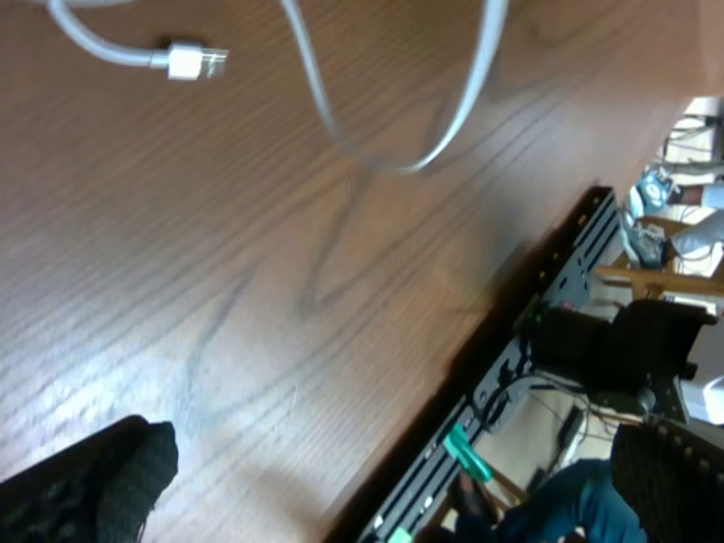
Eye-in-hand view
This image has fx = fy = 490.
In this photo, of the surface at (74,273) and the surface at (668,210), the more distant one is the surface at (668,210).
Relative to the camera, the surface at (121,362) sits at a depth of 25.3 cm.
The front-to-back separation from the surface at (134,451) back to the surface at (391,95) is 24.3 cm.
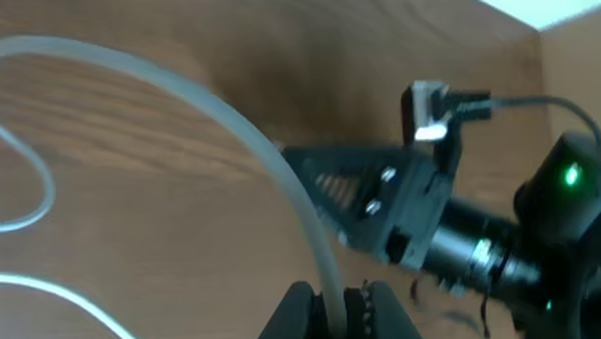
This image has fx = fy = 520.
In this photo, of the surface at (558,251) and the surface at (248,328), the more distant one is the surface at (248,328).
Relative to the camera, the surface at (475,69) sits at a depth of 81.8 cm.
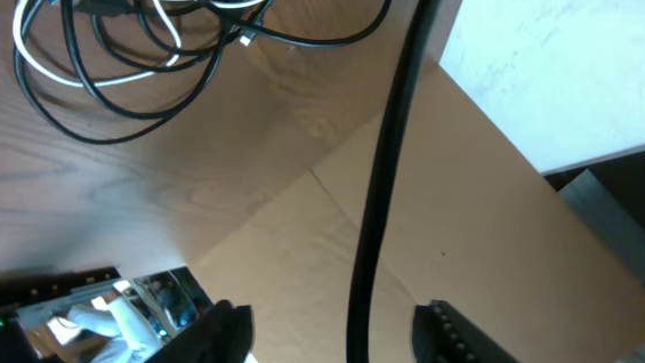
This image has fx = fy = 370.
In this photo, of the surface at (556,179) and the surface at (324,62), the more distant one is the surface at (556,179).
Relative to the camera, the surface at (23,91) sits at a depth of 23.6 cm.
